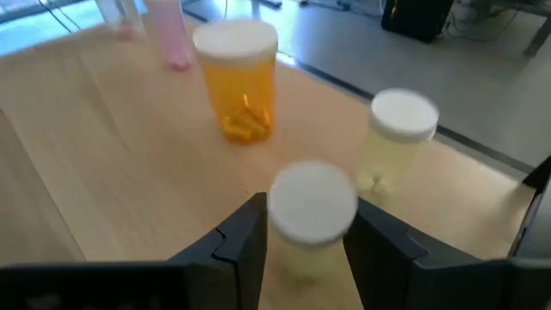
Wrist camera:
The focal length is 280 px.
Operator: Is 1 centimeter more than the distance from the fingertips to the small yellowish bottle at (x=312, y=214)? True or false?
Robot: False
